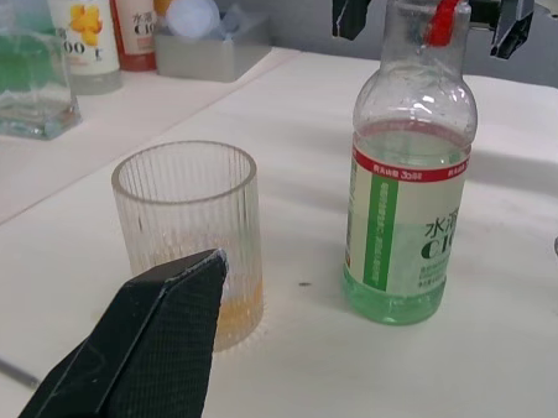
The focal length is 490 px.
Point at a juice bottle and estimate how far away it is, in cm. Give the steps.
Location: (415, 114)
Edges: (354, 127), (474, 135)
Apparent size = sqrt((474 - 354)^2 + (135 - 127)^2) = 120 px
Physical size: about 5.8 cm
Distance from the camera = focal length * physical size / apparent size = 490 * 5.8 / 120 = 23.7 cm
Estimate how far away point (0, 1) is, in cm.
42.2
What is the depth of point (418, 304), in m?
0.278
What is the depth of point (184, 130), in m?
0.497
